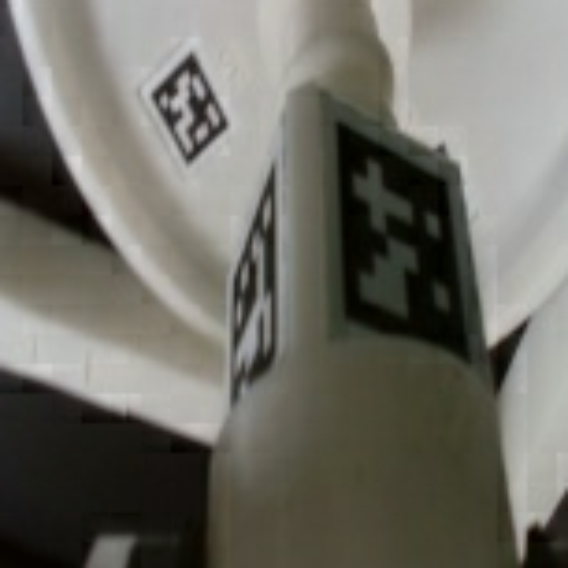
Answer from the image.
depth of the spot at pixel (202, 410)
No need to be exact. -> Approximately 0.23 meters.
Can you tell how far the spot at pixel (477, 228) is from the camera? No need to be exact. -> Approximately 0.21 meters.
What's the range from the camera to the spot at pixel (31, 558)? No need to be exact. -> Approximately 0.33 meters.
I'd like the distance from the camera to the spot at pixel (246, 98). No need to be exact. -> Approximately 0.20 meters.
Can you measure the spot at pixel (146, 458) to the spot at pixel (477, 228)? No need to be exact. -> Approximately 0.17 meters.
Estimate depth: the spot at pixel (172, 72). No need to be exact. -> Approximately 0.20 meters.
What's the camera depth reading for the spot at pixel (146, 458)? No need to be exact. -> Approximately 0.29 meters.
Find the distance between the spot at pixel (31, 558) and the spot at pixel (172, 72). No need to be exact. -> Approximately 0.20 meters.
